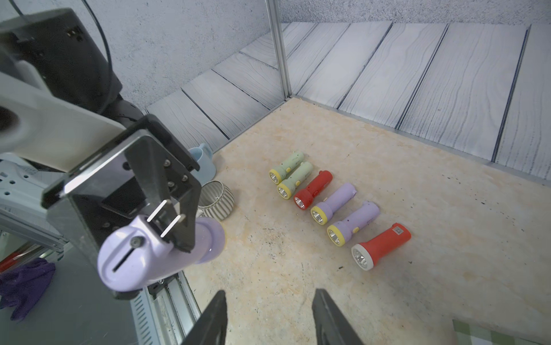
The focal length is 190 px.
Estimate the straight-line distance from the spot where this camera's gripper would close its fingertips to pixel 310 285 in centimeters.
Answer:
33.8

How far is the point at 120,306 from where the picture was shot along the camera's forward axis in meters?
0.461

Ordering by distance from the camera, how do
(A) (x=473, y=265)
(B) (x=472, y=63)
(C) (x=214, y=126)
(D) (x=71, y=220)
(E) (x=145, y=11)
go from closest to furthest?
1. (D) (x=71, y=220)
2. (A) (x=473, y=265)
3. (B) (x=472, y=63)
4. (E) (x=145, y=11)
5. (C) (x=214, y=126)

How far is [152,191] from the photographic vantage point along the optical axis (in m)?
0.126

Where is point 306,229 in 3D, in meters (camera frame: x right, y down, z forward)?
(0.082, 0.103, 0.468)

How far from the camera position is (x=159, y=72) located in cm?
60.1

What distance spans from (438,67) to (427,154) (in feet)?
0.638

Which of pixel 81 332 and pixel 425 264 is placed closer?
pixel 425 264

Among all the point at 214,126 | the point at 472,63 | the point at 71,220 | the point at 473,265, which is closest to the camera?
the point at 71,220

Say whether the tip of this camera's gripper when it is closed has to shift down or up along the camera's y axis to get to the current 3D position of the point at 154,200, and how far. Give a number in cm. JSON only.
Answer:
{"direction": "up", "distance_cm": 4.1}

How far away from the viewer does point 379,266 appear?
38.2cm

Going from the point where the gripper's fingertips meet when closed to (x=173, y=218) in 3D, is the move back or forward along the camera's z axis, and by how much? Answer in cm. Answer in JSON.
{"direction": "forward", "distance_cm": 2.6}

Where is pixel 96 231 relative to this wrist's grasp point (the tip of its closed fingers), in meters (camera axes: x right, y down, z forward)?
(-0.116, -0.022, 0.031)

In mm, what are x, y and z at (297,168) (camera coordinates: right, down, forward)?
(75, -43, 582)

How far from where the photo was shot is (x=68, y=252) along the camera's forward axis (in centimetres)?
60.9

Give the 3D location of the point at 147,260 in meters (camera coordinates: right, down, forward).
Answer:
(-0.070, 0.040, 0.108)

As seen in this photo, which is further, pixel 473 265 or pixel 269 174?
pixel 269 174

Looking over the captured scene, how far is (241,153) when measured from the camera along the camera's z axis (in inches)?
27.58

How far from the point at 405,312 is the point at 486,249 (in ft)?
0.625

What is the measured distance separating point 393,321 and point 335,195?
24.2cm

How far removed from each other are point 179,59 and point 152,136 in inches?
23.99

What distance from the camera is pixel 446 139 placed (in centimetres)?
52.0

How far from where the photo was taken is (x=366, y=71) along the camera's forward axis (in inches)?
23.71

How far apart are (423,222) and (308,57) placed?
2.121 ft

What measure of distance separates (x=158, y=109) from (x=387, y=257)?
767 mm

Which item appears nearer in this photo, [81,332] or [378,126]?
[81,332]

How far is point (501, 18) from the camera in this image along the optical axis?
1.225ft
